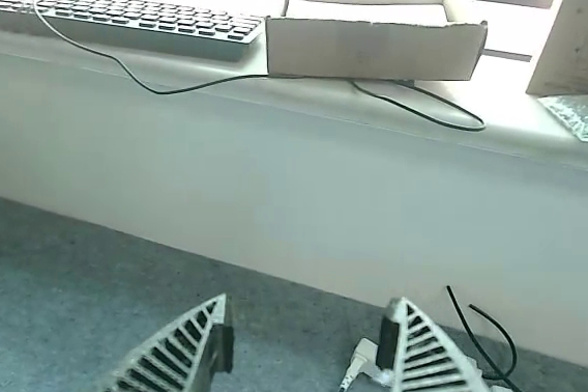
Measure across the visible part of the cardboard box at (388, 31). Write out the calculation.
Actual size ≈ 18.1 cm
Edges: (266, 25), (486, 36)
Size in pixels = √((486 - 266)² + (36 - 25)²) = 220 px
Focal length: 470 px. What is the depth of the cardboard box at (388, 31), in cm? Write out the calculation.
Distance = focal length · actual size / size in pixels = 470 · 18.1 / 220 = 38.7 cm
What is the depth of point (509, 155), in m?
0.387
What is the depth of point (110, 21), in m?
0.445
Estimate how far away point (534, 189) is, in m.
0.416
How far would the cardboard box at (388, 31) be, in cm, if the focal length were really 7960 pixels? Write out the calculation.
Distance = focal length · actual size / size in pixels = 7960 · 18.1 / 220 = 654.9 cm
